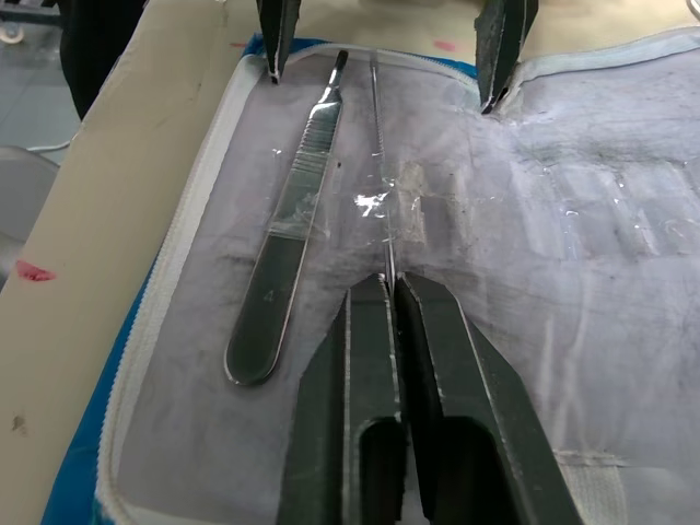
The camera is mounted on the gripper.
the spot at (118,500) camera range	76 mm
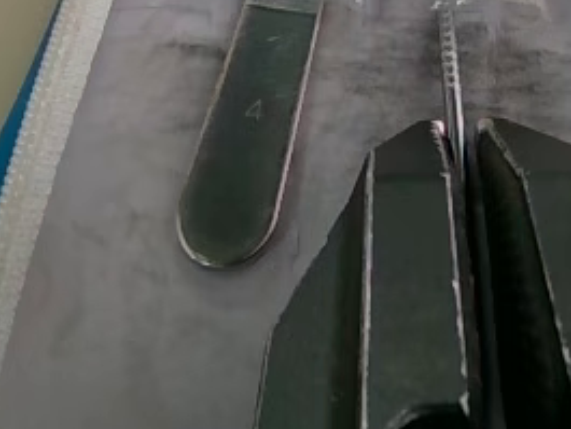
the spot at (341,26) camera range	113 mm
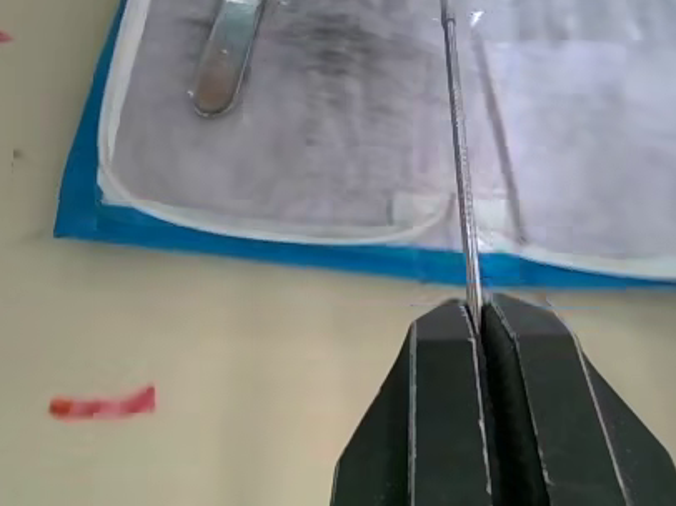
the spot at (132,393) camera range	146 mm
